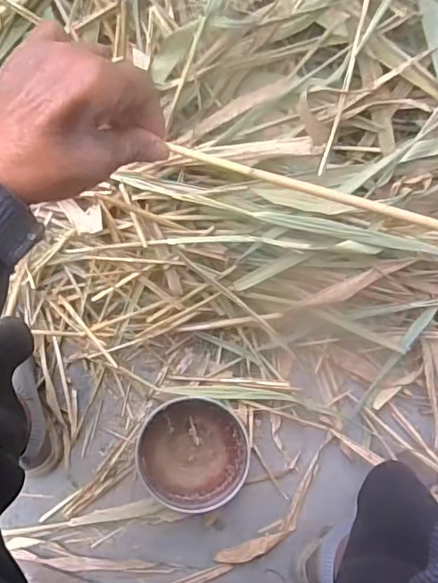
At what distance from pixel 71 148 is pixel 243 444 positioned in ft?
1.86

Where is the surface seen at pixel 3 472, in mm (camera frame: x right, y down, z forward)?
(-176, 147, 411)

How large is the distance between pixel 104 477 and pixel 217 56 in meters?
0.60

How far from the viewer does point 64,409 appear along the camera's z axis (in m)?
0.79

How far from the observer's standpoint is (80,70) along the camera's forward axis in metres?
0.30

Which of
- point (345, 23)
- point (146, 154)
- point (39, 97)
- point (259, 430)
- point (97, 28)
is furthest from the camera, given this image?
point (259, 430)

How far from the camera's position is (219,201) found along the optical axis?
0.71 meters

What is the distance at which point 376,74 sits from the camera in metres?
0.70

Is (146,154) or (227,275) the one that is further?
(227,275)

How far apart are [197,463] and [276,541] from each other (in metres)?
0.17

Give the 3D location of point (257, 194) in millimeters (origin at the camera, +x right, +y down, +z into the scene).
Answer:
(48, -121, 715)

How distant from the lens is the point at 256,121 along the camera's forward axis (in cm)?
71.8

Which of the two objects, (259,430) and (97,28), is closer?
(97,28)

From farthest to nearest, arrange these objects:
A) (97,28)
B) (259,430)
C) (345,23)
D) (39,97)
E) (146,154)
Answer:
(259,430)
(97,28)
(345,23)
(146,154)
(39,97)

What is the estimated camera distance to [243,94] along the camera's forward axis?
0.74 metres

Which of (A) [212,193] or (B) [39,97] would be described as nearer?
(B) [39,97]

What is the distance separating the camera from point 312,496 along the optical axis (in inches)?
31.78

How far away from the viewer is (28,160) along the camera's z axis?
28.9 cm

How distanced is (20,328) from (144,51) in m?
0.39

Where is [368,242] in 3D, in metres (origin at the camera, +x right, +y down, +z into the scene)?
(0.193, -0.061, 0.722)

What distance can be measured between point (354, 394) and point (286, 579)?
0.30 m

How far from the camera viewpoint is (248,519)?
79.3 centimetres

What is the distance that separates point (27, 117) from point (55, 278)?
52.9 cm
